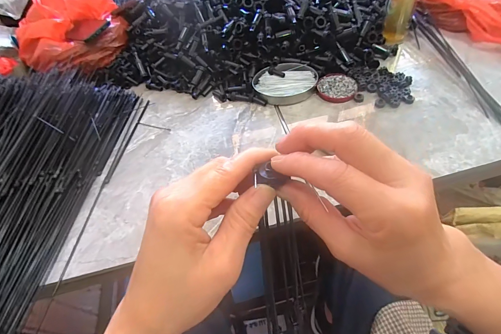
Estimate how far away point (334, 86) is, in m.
0.585
